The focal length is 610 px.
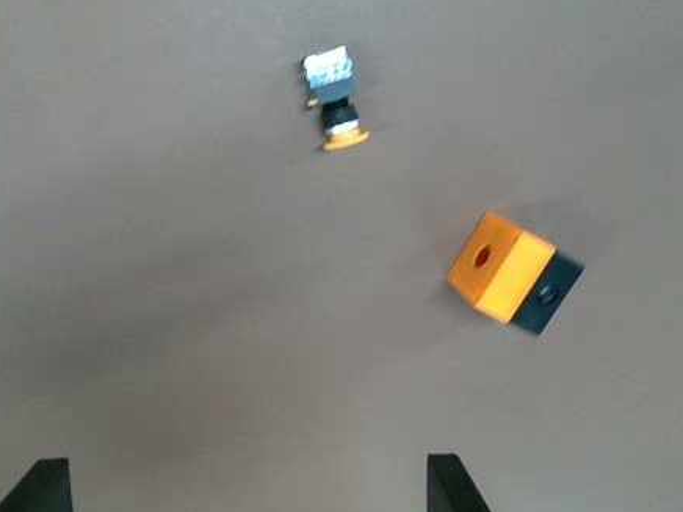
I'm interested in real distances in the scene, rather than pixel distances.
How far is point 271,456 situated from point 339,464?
0.227 feet

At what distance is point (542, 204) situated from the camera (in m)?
0.566

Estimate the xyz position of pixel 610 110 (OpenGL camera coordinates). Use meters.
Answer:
(0.235, 0.128, -0.550)

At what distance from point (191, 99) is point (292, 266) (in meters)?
0.169

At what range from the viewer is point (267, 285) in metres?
0.546

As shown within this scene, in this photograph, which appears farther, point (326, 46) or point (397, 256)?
point (397, 256)

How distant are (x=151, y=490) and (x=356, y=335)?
25.7 cm

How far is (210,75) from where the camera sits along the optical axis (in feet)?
1.587

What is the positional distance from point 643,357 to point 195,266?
0.454 meters

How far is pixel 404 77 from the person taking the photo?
0.511 metres

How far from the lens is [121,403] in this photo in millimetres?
556

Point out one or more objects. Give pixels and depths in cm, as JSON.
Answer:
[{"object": "orange cube", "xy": [505, 270], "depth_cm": 50.1}]

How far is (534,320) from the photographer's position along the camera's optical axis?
0.517 metres

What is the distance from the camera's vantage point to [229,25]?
0.475 m

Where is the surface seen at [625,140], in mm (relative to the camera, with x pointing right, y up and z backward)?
(253, 104, -561)

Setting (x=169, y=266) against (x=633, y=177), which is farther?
(x=633, y=177)

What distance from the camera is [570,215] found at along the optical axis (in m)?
0.574

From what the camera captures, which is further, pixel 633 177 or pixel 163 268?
pixel 633 177
